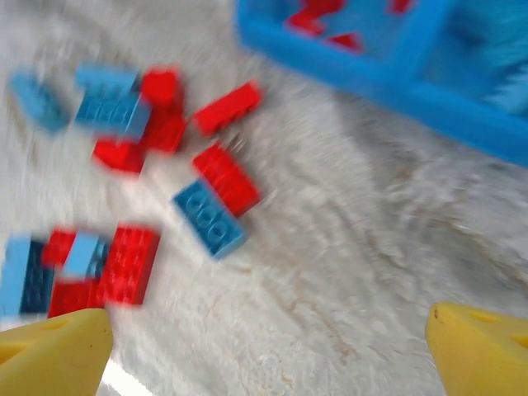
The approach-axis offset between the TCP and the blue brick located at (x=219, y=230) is 0.157 metres.
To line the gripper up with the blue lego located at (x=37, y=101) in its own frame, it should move 0.217 metres to the left and 0.026 metres up.
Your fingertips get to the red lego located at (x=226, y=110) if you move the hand 0.035 metres to the left, 0.020 metres up and 0.223 metres forward.
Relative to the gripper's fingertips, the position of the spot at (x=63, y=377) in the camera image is lower.
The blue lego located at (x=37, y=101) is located 0.329 metres from the end effector's fingertips.
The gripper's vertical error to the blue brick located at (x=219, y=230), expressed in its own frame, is 0.063 metres down.
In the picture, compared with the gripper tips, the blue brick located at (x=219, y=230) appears higher.
